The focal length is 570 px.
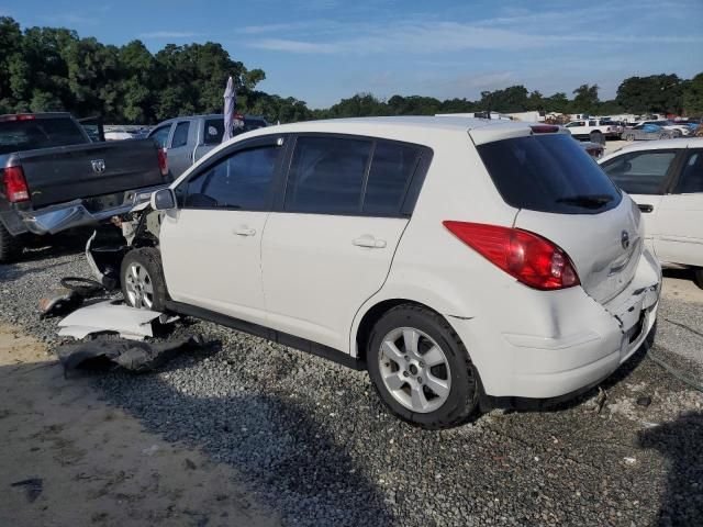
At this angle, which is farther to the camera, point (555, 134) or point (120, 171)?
point (120, 171)

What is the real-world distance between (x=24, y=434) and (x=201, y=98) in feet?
201

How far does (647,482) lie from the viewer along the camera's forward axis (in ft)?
9.11

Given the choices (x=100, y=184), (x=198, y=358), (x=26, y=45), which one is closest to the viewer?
(x=198, y=358)

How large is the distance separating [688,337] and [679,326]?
0.89ft

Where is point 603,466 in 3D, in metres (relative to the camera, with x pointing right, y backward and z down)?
(1.30, -2.93, 1.05)

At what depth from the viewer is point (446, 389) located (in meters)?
3.08

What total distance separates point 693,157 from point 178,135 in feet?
32.6

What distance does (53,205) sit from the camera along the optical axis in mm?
6949

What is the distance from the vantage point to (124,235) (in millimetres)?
5914

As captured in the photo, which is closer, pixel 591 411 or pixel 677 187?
pixel 591 411

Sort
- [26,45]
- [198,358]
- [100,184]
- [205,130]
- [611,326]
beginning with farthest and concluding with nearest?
[26,45], [205,130], [100,184], [198,358], [611,326]

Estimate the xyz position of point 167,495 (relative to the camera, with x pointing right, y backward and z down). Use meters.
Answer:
(-0.90, -2.78, 1.14)

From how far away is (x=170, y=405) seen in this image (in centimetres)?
368

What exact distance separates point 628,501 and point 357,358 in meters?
1.59

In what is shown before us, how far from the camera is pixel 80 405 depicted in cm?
372

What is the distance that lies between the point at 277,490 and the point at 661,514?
178cm

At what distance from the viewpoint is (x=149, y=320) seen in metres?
4.68

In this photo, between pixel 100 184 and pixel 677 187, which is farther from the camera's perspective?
pixel 100 184

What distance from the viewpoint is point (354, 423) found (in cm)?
340

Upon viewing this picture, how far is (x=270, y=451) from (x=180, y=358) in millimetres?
1582

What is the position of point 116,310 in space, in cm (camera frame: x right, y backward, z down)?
(-205, -498, 41)

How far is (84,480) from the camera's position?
9.55 feet
